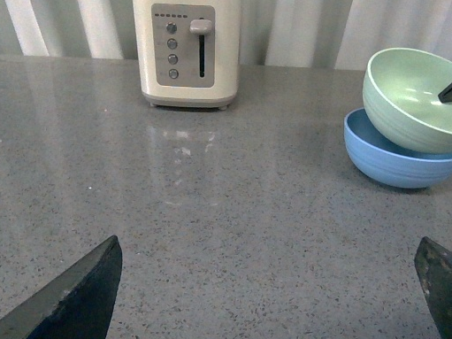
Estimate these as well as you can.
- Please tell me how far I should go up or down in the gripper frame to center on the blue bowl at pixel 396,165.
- Down: 9.8 centimetres
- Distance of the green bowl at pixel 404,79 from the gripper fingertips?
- 40.7 centimetres
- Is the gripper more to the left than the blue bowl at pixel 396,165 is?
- Yes
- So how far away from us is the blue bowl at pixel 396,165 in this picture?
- 35.0 centimetres
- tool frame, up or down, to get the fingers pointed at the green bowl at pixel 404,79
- Down
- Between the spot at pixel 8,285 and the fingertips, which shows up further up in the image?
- The fingertips
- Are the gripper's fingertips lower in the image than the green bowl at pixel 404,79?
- Yes
